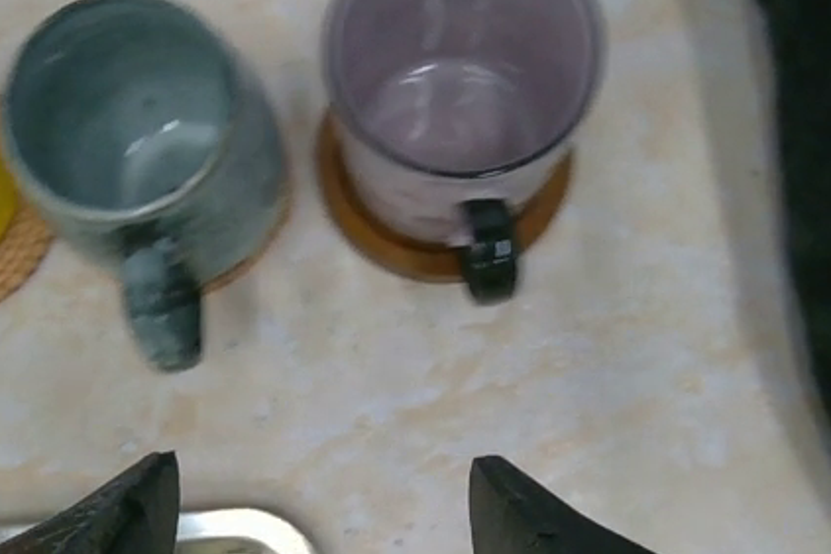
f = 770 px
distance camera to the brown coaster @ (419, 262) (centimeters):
32.1
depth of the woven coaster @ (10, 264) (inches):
13.3
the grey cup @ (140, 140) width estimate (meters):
0.084
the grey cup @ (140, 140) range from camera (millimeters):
327
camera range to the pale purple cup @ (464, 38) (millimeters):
298
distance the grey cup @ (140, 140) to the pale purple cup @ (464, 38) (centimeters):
14.0
